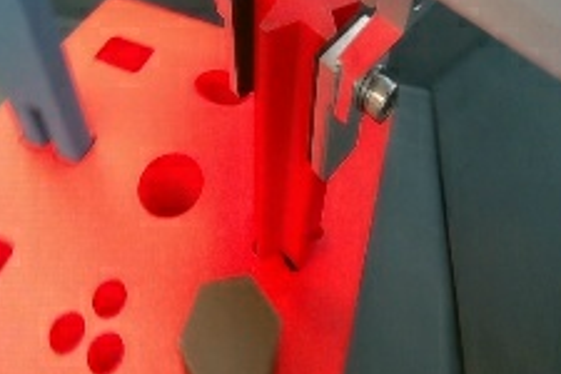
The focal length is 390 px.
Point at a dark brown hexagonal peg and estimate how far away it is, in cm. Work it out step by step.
Pixel: (230, 332)
Edges: (185, 369), (273, 369)
Size in pixels = 273 - 185 = 88 px
True size ≈ 2.6 cm
Depth = focal length * true size / size in pixels = 390 * 2.6 / 88 = 11.5 cm
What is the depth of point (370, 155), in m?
0.235
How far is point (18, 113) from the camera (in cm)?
21.2
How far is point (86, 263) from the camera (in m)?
0.188
